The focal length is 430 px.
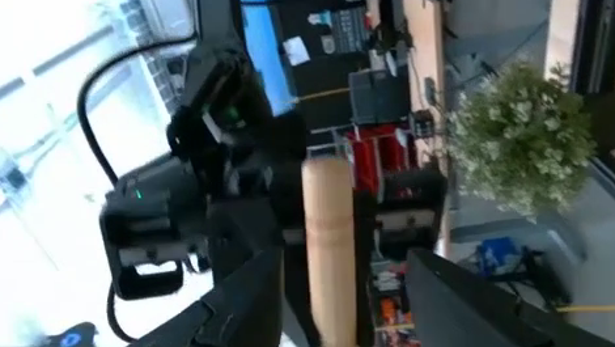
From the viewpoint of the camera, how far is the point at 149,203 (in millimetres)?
212

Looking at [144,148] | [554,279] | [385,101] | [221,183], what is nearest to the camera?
[221,183]

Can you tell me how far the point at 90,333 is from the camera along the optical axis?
2.77 meters

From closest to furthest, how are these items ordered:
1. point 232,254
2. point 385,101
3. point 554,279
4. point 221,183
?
point 232,254, point 221,183, point 554,279, point 385,101

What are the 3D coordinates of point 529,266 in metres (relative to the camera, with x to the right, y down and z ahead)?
(1.561, 0.656, 2.927)

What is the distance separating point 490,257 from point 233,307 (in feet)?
11.96

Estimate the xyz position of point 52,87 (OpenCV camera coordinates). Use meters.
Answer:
(-1.826, -0.616, 3.061)

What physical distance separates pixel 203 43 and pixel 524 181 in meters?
0.38

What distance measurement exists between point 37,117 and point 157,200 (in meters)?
3.24

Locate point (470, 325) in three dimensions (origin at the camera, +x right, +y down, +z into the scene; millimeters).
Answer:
(28, 26, 70)

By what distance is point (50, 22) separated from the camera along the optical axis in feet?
10.23

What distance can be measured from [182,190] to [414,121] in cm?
197.3

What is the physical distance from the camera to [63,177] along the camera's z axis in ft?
9.96

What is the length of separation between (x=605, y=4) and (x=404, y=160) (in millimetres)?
4580

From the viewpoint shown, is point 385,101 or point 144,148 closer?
point 385,101

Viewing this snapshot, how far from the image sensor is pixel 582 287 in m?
2.44

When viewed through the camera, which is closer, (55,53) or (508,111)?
(508,111)

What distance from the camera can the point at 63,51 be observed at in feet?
10.48

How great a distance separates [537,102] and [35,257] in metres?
3.10

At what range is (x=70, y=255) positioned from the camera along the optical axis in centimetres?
299.3

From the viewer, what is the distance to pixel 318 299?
152mm

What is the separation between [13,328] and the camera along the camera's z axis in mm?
2491

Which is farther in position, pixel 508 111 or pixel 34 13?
pixel 34 13
